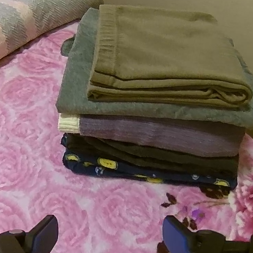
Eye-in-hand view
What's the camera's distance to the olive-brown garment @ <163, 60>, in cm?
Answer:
Somewhere near 29.5 centimetres.
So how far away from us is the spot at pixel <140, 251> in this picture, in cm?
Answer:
Roughly 36.1 centimetres.
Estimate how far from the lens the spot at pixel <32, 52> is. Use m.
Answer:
That's 0.656 metres.
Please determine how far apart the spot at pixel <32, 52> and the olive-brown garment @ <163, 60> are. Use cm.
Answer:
~48.8 centimetres
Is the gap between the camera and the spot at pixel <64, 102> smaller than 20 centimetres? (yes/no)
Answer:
no
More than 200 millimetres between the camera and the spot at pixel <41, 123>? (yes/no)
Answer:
yes
